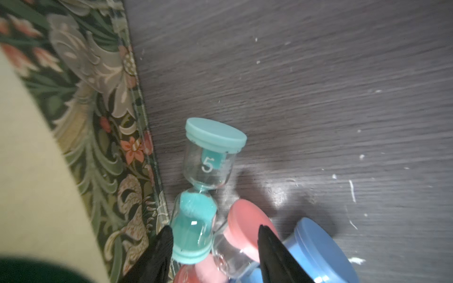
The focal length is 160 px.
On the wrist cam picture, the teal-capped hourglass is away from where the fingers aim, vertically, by 4.2 cm up.
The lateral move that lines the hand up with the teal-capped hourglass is 0.4 cm left.
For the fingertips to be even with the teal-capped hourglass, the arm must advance 2.9 cm.
